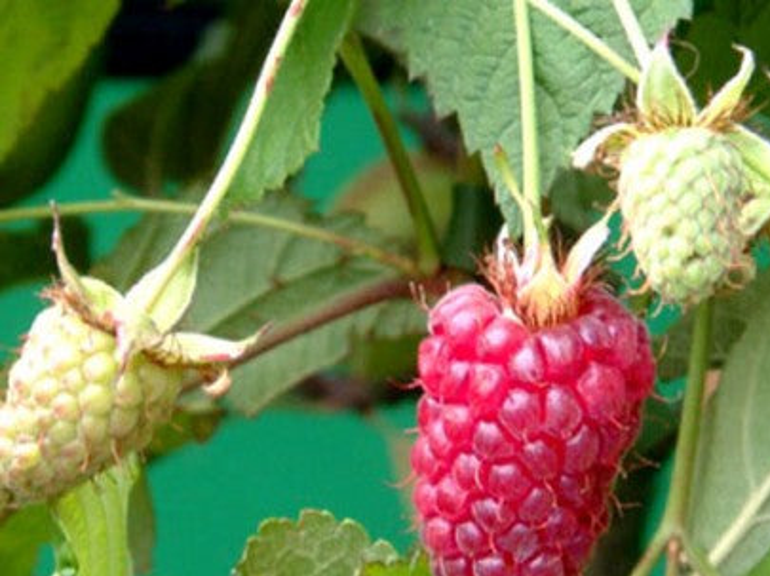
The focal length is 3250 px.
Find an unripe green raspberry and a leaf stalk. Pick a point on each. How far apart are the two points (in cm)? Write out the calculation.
Unripe green raspberry: pixel (685, 211), depth ≈ 29.4 cm
Leaf stalk: pixel (394, 153), depth ≈ 40.3 cm
Offset across the image ≈ 3.3 cm
Depth offset = 40.3 - 29.4 = 10.9 cm
Straight-line distance = √(offset across the image² + depth offset²) = √(3.3² + 10.9²) = 11.4 cm
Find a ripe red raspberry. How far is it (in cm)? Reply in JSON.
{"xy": [521, 443], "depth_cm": 31.8}
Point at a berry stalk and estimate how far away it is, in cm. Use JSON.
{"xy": [658, 542], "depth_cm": 34.8}
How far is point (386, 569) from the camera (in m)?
0.337
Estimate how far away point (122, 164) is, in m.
0.517
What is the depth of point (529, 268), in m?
0.317
